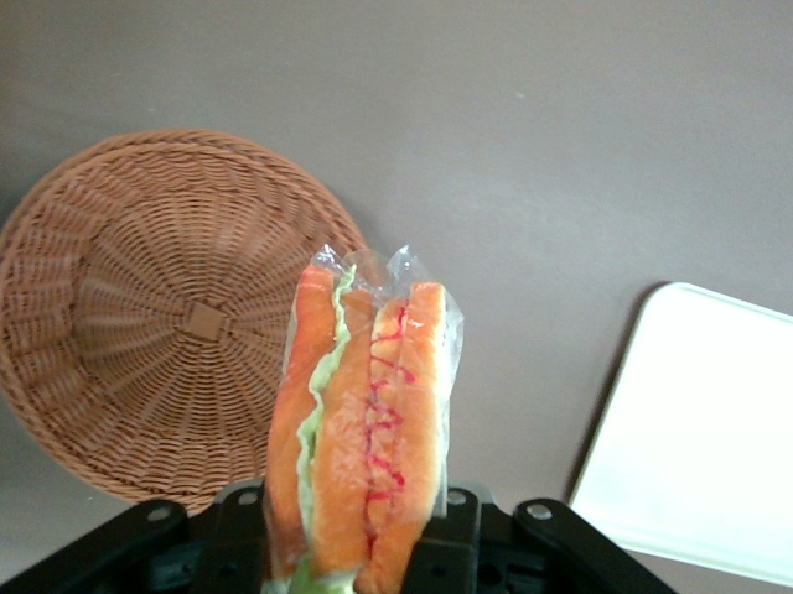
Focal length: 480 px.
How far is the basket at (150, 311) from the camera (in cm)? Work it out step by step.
Physical size ≈ 28.3 cm
Edges: (77, 474), (228, 135)
Size in pixels = sqrt((228 - 77)^2 + (474 - 135)^2) = 371 px
Depth = focal length * physical size / size in pixels = 480 * 28.3 / 371 = 36.6 cm
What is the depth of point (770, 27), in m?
0.415
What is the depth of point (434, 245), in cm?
41.9
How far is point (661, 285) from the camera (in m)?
0.444
